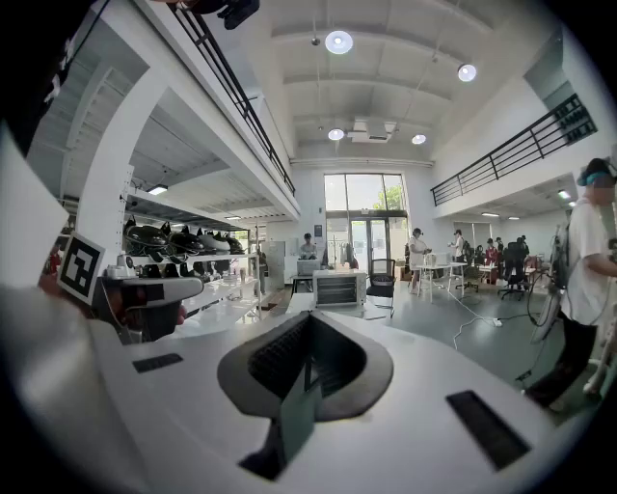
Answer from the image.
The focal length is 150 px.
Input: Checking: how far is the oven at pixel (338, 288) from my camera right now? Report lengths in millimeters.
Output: 1173 millimeters
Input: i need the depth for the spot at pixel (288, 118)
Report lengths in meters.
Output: 4.308 meters
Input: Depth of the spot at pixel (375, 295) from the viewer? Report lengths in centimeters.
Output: 234.9 centimeters
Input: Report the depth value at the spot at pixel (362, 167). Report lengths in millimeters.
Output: 5777 millimeters
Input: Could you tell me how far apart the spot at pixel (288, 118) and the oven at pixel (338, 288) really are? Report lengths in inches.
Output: 231.6 inches
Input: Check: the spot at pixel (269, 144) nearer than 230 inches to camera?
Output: yes
